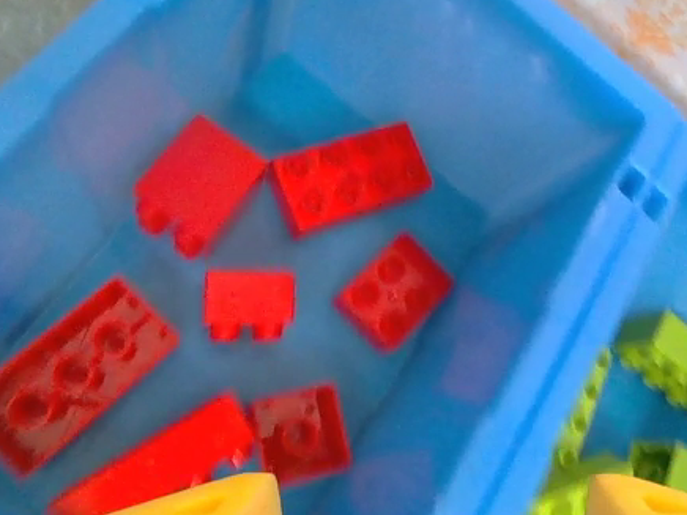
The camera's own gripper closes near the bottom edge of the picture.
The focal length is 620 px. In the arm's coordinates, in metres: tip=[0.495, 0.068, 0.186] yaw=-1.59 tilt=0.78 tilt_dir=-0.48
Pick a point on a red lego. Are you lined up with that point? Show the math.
Red lego: at (38, 402)
Where the gripper would land if lowered vertically: (276, 455)
Error right in the image ~ -0.078 m
Error up in the image ~ 0.018 m
Image right, in the arm's axes = (cos(yaw), sin(yaw)) = (cos(-1.59), sin(-1.59)) = (-0.019, -1.000)
Image up, in the arm's axes = (-sin(yaw), cos(yaw)) = (1.000, -0.019)
Move = error right * image right + error up * image up = -0.078 * (-0.019, -1.000) + 0.018 * (1.000, -0.019) = (0.019, 0.078) m
Target = tip + move = (0.495, 0.068) + (0.019, 0.078) = (0.514, 0.146) m
Distance to move = sqrt(0.019**2 + 0.078**2) = 0.080 m
Lined up (within 0.02 m)? 0.080 >= 0.02, so no
